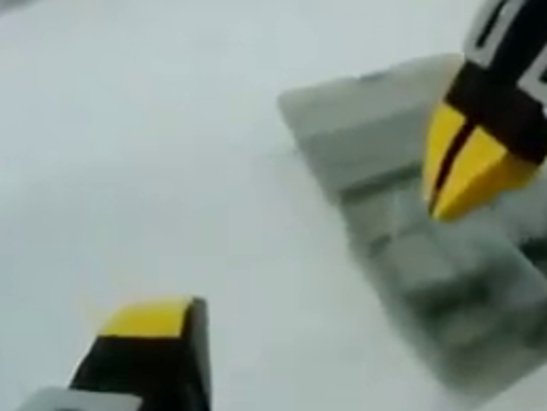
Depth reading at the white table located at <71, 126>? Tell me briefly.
Depth: 45.4 cm.
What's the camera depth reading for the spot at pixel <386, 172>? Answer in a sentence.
The spot at pixel <386, 172> sits about 26.4 cm away.
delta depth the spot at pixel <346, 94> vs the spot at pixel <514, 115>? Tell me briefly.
19.4 cm farther.
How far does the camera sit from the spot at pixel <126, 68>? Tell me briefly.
Looks like 54.1 cm.
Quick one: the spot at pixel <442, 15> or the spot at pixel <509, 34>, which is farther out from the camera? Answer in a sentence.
The spot at pixel <442, 15> is more distant.
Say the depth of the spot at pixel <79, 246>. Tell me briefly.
Around 32.1 cm.
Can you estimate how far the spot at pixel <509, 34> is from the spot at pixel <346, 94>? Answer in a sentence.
The distance is about 19.1 cm.
